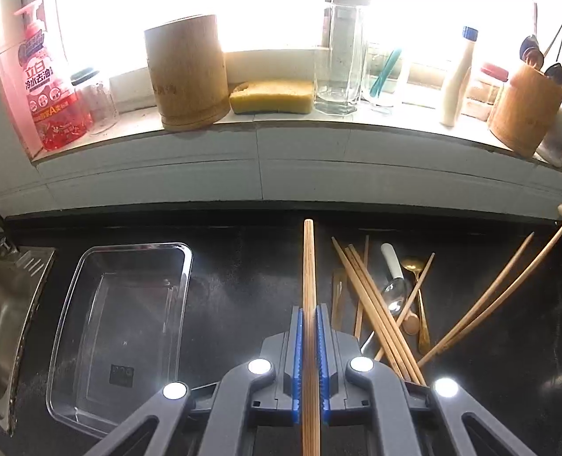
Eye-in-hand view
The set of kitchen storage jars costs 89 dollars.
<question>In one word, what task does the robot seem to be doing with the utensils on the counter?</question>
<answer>Sorting</answer>
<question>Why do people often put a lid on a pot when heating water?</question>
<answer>A lid traps heat so the water boils faster.</answer>
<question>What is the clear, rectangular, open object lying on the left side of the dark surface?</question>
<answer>A plastic tray</answer>
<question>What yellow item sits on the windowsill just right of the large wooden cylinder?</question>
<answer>A sponge</answer>
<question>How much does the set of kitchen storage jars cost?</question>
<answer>89 dollars</answer>
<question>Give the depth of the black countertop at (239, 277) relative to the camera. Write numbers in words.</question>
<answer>thirty-six centimetres</answer>
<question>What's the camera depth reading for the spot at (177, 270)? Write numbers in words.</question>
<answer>thirty-six centimetres</answer>
